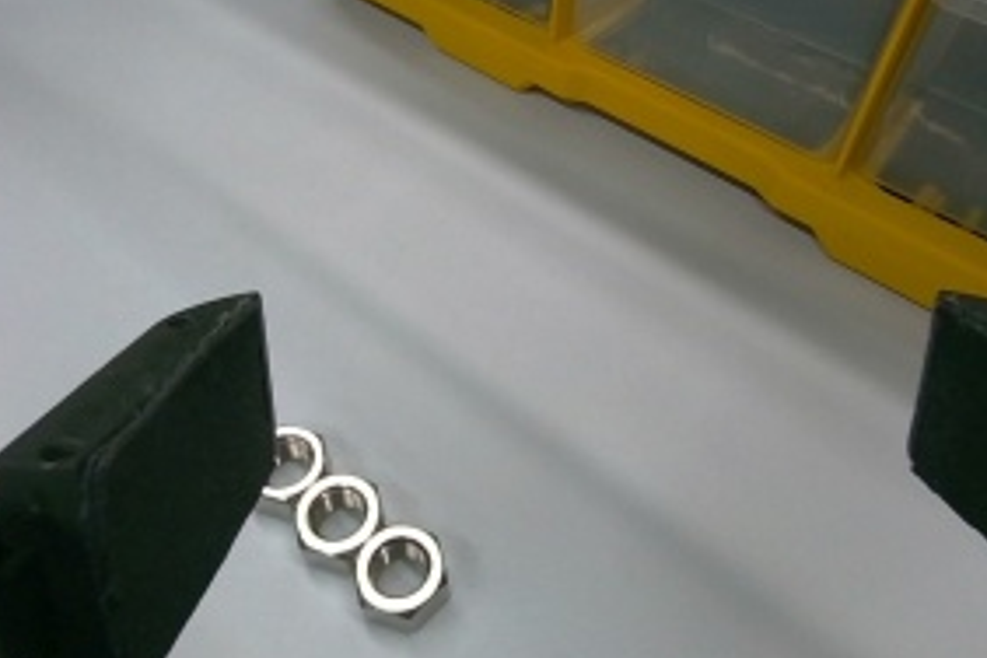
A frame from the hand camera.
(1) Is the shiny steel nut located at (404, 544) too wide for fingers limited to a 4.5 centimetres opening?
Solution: No.
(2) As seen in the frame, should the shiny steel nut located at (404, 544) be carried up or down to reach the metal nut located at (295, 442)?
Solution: Up.
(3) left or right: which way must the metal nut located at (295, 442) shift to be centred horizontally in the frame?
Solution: Right.
